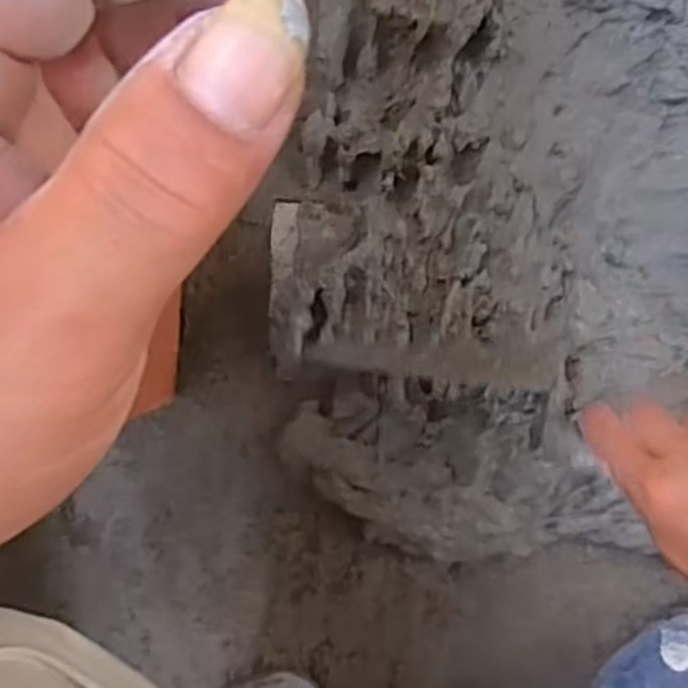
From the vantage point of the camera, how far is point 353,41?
1.660 feet

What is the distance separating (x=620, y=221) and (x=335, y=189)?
0.603 feet

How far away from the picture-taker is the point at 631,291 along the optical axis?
535 millimetres

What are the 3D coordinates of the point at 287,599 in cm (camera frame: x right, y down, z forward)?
(-3.9, 16.9, 58.4)

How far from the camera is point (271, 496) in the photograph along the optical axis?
0.572 m

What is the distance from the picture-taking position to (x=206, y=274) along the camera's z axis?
548 mm

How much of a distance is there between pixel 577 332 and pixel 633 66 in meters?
0.175

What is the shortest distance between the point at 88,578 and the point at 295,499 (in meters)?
0.149

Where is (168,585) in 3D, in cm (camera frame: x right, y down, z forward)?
(-12.0, 16.0, 58.5)

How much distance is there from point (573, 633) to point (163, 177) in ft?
1.752

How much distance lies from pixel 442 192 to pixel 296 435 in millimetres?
186

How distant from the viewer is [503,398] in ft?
1.808

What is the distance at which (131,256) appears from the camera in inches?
4.59

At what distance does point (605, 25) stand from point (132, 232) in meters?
0.474

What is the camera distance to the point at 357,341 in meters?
0.537

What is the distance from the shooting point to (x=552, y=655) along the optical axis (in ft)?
1.894

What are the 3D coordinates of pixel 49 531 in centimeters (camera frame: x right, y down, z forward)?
(-19.3, 11.8, 55.4)

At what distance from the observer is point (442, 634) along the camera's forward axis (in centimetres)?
58.2
